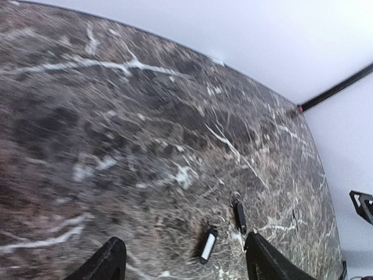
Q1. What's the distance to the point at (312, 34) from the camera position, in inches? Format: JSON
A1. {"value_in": 15.2}

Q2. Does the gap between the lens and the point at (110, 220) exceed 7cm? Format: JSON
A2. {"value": true}

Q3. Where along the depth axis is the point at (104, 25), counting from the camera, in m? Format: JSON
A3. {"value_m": 0.251}

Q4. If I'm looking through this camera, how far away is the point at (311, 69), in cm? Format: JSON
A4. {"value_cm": 53.6}

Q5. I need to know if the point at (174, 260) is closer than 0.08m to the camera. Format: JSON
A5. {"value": false}

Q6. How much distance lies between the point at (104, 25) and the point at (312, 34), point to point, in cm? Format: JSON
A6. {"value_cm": 48.3}

